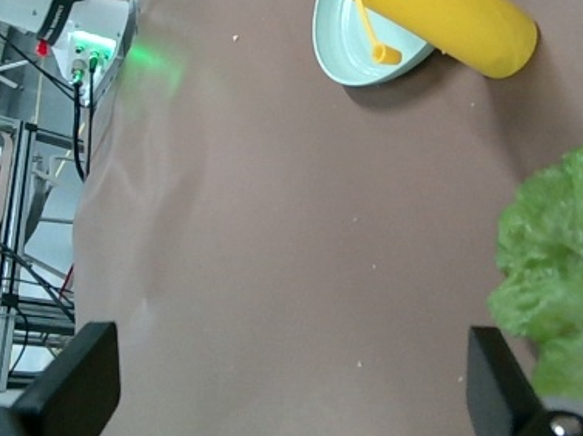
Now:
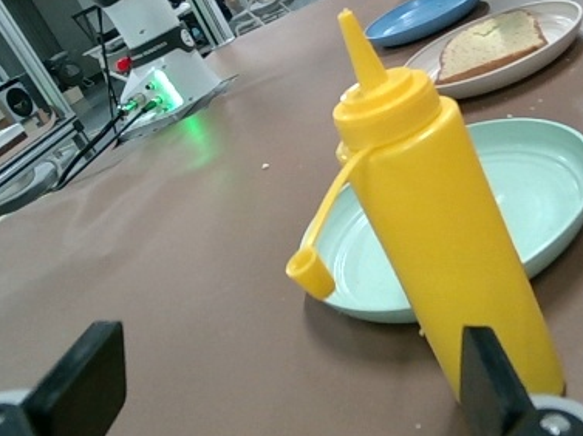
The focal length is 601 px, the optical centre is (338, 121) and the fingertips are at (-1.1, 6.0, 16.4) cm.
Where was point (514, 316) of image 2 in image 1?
[490, 8]
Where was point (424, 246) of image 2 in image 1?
[421, 3]
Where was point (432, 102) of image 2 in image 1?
out of view
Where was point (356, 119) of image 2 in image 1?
out of view
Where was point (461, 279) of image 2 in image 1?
[451, 8]
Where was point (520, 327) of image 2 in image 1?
[496, 11]
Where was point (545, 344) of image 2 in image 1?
[514, 10]
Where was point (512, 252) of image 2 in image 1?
out of view
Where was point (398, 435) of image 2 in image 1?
[465, 117]
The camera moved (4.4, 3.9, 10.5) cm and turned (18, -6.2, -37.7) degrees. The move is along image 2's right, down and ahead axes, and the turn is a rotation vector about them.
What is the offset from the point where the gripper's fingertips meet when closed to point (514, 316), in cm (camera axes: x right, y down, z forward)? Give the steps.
In image 1: (490, 8)
Lens distortion: small
With the camera's turn undone = (490, 8) rotated by (-18, 6.2, 37.7) degrees = (538, 330)
Shift in x = 538 - 514 = 24 px
Pixels from centre = 538 - 338 = 200 px
Depth = (focal length · move right - pixels from centre · move ahead) / shift = (601 · 4.4 - 200 · 10.5) / 24 = (2644.4 - 2100) / 24 = 544.4 / 24 = 22.7 cm
Right of the camera = (x - centre x) · depth / focal length = (514 - 338) · 22.7 / 601 = 6.6 cm
Down from the camera = (y - centre y) · depth / focal length = (316 - 121) · 22.7 / 601 = 7.4 cm
Offset = (right, down, depth) - fingertips = (6.6, 7.4, 22.7) - (-1.1, 6.0, 16.4) = (7.7, 1.4, 6.3) cm
If I closed now, would that point be between the fingertips? no
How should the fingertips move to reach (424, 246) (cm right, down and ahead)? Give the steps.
In image 1: (421, 3)
Lens distortion: small
With the camera's turn undone = (421, 3) rotated by (-18, 6.2, 37.7) degrees = (480, 279)
Shift in x = 480 - 424 = 56 px
Pixels from centre = 480 - 338 = 142 px
Depth = (focal length · move right - pixels from centre · move ahead) / shift = (601 · 4.4 - 142 · 10.5) / 56 = (2644.4 - 1491) / 56 = 1153.4 / 56 = 20.6 cm
Right of the camera = (x - centre x) · depth / focal length = (424 - 338) · 20.6 / 601 = 2.9 cm
Down from the camera = (y - centre y) · depth / focal length = (246 - 121) · 20.6 / 601 = 4.3 cm
Offset = (right, down, depth) - fingertips = (2.9, 4.3, 20.6) - (-1.1, 6.0, 16.4) = (4.0, -1.7, 4.2) cm
If I closed now, would that point be between the fingertips? no
